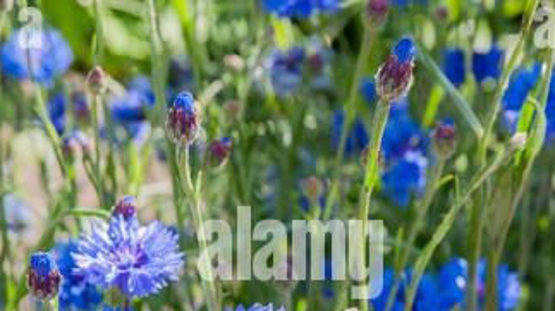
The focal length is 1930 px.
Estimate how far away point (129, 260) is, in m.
0.648
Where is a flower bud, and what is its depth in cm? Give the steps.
Position in the image: (397, 71)
Endpoints: (385, 100), (409, 38)
Apparent span = √((409 - 385)² + (100 - 38)²) = 66 px
Physical span ≈ 2.2 cm
Depth = focal length × physical span / apparent span = 1930 × 2.2 / 66 = 64.3 cm
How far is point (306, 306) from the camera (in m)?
0.775
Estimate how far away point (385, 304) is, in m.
0.782
